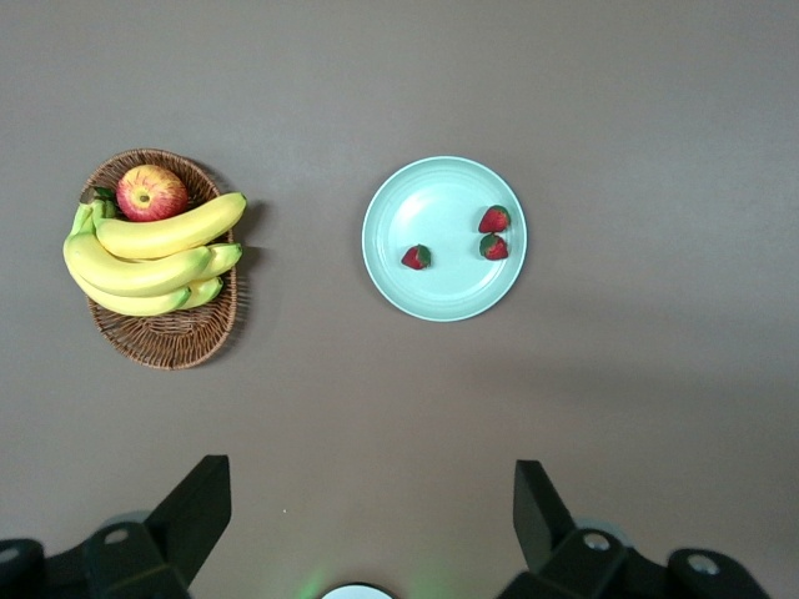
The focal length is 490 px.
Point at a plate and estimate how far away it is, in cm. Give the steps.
Position in the image: (437, 199)
Edges: (362, 238), (528, 238)
Span in pixels = 528 - 362 = 166 px
Physical span ≈ 20.0 cm
Depth = focal length * physical span / span in pixels = 490 * 20.0 / 166 = 59.0 cm
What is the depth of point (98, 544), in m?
0.101
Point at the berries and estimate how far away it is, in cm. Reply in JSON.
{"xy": [417, 256], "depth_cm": 58.0}
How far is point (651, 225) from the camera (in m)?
0.588
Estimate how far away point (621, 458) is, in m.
0.643
